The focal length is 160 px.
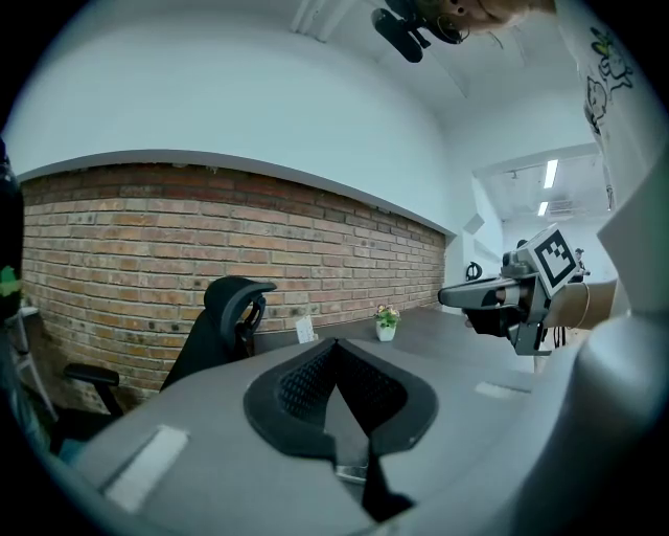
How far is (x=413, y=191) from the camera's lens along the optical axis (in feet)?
2.998

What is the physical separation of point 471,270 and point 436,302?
1.593 ft

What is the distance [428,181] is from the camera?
103.0 centimetres

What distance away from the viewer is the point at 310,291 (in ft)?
2.329

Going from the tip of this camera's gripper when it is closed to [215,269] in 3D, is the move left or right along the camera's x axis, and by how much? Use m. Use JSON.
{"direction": "left", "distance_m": 0.467}

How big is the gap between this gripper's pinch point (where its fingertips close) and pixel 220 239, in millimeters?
627

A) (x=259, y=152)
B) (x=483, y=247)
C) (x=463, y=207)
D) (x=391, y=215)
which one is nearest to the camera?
(x=259, y=152)

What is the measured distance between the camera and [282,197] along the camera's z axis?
25.18 inches

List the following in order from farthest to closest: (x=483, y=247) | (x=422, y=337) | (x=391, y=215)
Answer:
(x=483, y=247) → (x=391, y=215) → (x=422, y=337)

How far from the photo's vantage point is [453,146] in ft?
4.221

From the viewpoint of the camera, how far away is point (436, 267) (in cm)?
133.0

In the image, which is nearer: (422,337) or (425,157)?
(422,337)

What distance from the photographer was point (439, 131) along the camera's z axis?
1324 millimetres

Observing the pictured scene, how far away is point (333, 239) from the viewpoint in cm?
77.1

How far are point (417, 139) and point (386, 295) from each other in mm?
1259

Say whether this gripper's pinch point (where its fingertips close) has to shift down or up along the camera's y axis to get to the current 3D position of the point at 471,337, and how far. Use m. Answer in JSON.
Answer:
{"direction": "down", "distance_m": 0.283}

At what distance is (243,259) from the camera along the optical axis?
1.850 ft

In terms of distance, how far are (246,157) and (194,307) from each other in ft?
1.888

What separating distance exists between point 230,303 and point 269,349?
35.3cm

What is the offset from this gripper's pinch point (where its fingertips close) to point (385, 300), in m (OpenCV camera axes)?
(0.296, 0.187, 0.854)

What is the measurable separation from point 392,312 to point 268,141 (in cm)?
80.9

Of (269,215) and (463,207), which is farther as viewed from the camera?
(463,207)

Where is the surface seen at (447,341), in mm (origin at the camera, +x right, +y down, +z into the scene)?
(463, 330, 542)

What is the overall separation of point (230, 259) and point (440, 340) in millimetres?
916

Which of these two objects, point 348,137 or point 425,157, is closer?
point 348,137

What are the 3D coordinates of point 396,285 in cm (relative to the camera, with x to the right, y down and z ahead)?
(40.0, 14.9, 102.1)

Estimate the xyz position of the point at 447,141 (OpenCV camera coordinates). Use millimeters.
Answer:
(1275, -1403, 1324)
